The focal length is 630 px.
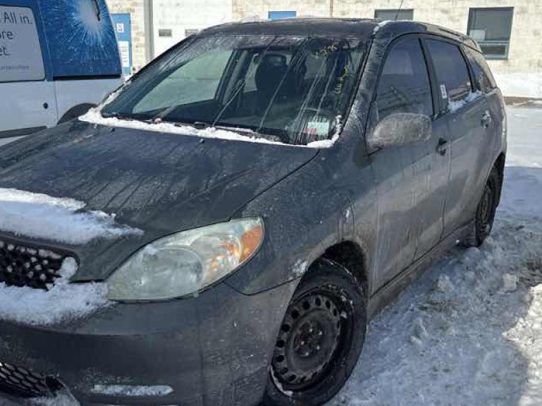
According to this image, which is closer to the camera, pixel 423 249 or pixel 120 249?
pixel 120 249

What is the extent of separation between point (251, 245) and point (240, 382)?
0.53 m

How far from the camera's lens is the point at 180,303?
2200 mm

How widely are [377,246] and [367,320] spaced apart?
37 cm

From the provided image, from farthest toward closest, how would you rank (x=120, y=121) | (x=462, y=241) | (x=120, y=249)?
(x=462, y=241)
(x=120, y=121)
(x=120, y=249)

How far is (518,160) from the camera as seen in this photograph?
9067mm

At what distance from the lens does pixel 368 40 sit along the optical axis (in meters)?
3.57

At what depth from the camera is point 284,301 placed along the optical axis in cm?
245

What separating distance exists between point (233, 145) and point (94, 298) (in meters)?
1.08

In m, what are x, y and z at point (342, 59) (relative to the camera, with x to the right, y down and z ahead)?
(0.39, -0.78, 3.46)

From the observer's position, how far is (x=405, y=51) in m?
3.82

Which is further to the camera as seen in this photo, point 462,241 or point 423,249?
point 462,241

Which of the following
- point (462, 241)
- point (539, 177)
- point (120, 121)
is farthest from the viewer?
point (539, 177)

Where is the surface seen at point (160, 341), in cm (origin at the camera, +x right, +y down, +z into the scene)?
(-39, 49, 217)

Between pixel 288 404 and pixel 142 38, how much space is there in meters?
23.7

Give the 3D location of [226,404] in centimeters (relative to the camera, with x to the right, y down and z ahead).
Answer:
(-17, 77, 236)

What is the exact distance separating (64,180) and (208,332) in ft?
3.22

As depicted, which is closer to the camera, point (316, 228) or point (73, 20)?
point (316, 228)

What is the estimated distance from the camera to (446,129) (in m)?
4.00

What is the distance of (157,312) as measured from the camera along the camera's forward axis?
218 cm

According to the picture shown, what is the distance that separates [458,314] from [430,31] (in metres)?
1.89

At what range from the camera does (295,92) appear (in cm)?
333

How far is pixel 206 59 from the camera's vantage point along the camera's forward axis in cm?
391
